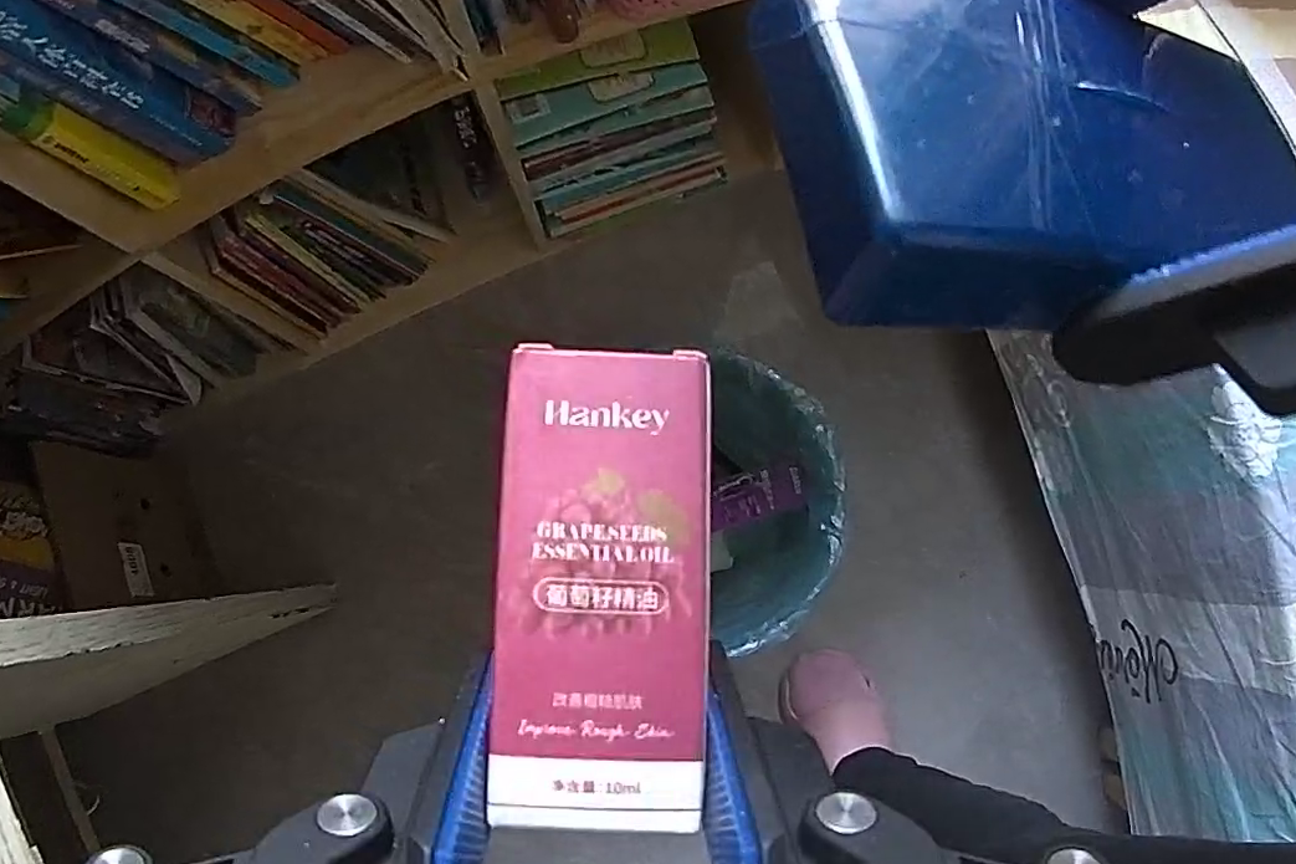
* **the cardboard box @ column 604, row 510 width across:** 3 cm
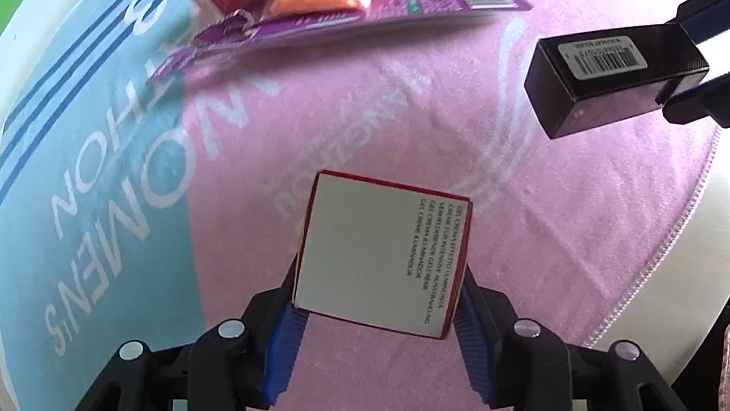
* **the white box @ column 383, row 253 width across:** 4 cm
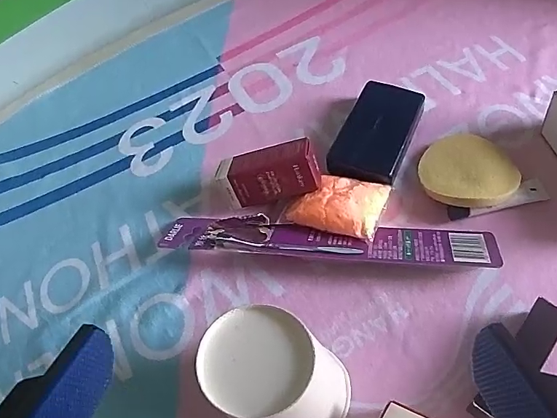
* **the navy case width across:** 5 cm
